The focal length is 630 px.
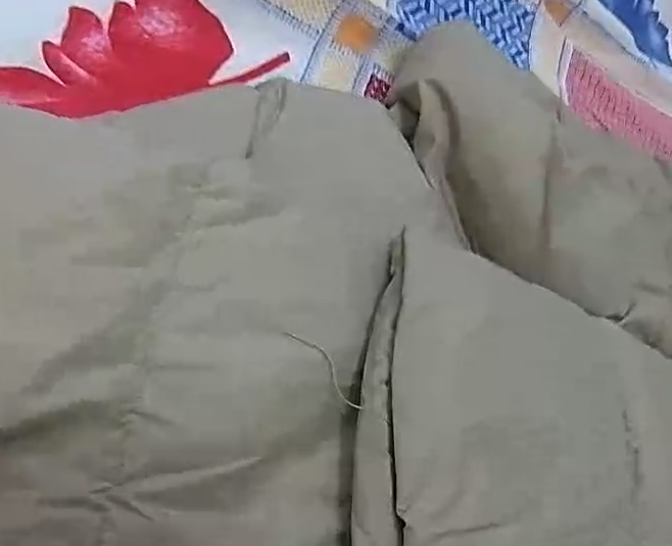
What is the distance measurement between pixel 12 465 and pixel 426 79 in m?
0.21

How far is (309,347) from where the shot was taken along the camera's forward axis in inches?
6.71

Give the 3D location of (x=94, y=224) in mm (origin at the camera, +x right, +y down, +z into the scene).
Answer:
(-63, -15, 157)

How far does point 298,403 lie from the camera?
0.16m

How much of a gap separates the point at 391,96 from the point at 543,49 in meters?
0.16

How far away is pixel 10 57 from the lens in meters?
0.22

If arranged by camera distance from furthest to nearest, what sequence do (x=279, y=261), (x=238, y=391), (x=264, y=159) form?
(x=264, y=159) → (x=279, y=261) → (x=238, y=391)

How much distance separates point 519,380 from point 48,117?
6.58 inches

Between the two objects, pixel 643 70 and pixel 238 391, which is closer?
pixel 238 391

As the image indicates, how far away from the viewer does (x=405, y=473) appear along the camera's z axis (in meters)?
0.16

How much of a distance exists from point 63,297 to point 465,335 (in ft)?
0.40

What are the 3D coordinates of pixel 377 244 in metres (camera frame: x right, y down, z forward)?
(0.013, -0.009, 0.203)

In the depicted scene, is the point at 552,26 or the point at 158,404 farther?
the point at 552,26

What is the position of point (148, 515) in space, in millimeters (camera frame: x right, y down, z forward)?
(-44, 53, 132)

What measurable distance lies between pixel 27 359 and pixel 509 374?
0.467ft

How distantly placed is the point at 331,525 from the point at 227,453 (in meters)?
0.03

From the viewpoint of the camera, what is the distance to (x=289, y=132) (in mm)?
217

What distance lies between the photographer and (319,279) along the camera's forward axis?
18.2 centimetres

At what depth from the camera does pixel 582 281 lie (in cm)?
24.1

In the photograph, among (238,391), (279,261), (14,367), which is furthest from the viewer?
(279,261)

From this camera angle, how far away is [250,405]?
0.510 ft

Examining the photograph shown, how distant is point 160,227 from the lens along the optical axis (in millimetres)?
165

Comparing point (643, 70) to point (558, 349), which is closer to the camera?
point (558, 349)
